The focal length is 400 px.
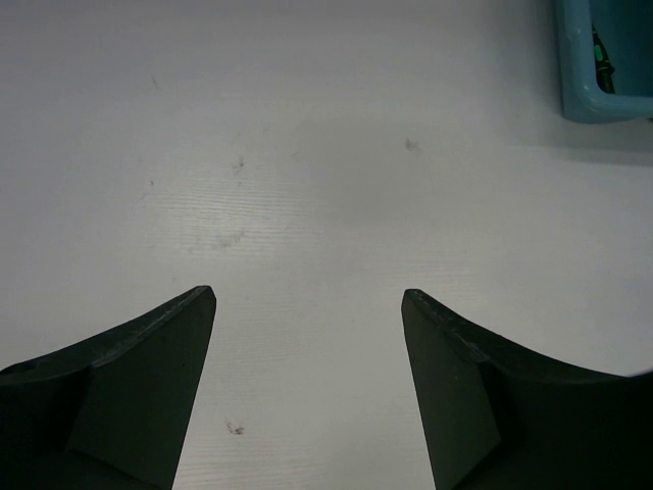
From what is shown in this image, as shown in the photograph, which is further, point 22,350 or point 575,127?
point 575,127

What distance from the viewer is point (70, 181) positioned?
0.409 m

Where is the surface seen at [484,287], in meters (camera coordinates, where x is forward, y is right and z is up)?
(0.436, 0.177, -0.040)

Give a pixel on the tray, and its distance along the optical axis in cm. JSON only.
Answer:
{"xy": [571, 61], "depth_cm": 39.8}

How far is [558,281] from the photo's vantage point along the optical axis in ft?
1.464

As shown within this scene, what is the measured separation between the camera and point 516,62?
0.487m

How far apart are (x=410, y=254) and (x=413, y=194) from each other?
68mm

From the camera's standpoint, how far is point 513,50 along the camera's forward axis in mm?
489

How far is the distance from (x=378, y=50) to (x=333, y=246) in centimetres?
24.3

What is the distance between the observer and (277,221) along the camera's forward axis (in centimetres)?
42.4

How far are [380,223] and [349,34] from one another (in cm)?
23.1

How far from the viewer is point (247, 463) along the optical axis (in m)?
0.384

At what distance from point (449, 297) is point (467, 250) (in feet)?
0.187

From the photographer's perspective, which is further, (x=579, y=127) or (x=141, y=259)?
(x=579, y=127)

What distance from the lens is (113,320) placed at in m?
0.392

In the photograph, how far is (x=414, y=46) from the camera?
1.560 feet

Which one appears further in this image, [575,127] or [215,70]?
[575,127]

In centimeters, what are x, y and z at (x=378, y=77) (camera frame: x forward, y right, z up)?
(46.4, 6.5, 20.3)
